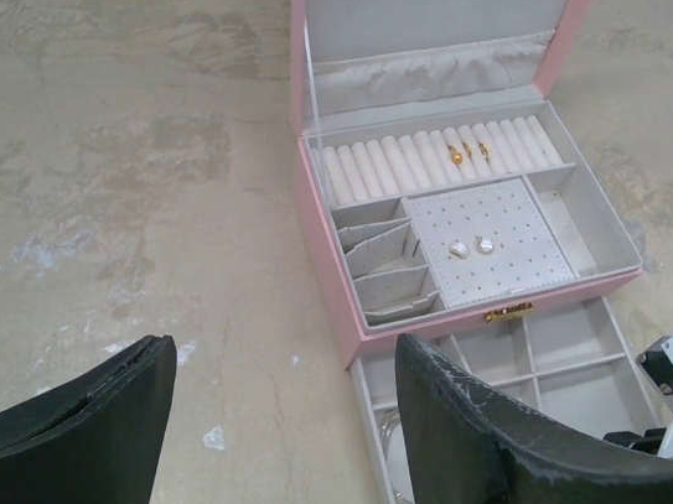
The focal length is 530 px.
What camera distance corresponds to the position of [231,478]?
374mm

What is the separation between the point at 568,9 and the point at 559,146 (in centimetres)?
10.8

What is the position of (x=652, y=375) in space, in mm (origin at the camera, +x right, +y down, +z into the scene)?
(174, 68, 299)

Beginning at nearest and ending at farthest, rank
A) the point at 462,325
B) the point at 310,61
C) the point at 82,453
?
the point at 82,453
the point at 310,61
the point at 462,325

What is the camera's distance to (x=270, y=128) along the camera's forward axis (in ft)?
1.713

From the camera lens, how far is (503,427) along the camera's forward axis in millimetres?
83

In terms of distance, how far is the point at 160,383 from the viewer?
0.129 meters

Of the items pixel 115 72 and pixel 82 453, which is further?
pixel 115 72

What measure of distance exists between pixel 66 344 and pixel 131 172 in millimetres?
165

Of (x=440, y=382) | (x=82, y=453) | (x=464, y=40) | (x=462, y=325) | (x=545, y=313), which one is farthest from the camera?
(x=545, y=313)

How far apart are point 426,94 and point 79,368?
352 millimetres

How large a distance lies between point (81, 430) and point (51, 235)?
0.410m

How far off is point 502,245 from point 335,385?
0.167 meters

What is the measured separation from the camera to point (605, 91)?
2.005 feet

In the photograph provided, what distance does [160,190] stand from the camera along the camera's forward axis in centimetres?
47.4

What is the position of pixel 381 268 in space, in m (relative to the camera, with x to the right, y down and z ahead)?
(0.034, 0.013, 0.415)

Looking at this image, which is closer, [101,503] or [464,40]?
[101,503]

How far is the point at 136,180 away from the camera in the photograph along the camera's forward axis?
18.68 inches

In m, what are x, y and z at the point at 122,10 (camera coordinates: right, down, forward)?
(-0.234, -0.263, 0.569)

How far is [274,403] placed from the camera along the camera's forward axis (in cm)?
40.3

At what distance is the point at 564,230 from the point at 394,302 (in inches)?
6.75

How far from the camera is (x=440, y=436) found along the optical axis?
0.326 ft

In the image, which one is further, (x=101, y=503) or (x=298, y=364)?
(x=298, y=364)
